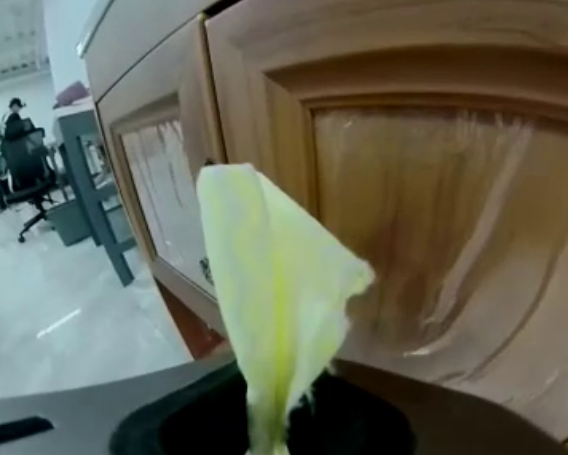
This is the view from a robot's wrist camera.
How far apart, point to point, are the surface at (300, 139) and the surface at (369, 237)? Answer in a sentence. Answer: I get 5.1 cm.
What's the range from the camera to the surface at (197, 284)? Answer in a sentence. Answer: It's roughly 26.4 cm from the lens.
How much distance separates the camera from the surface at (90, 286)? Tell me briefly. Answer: Depth: 100.3 cm.
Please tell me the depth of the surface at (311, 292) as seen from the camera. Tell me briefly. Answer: 9.0 cm or so.
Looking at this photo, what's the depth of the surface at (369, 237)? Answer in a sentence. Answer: That's 10.1 cm.
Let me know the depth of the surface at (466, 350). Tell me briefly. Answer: 8.9 cm or so.
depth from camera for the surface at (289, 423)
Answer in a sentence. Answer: It's about 7.7 cm away.
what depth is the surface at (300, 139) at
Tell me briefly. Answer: 9.8 cm.
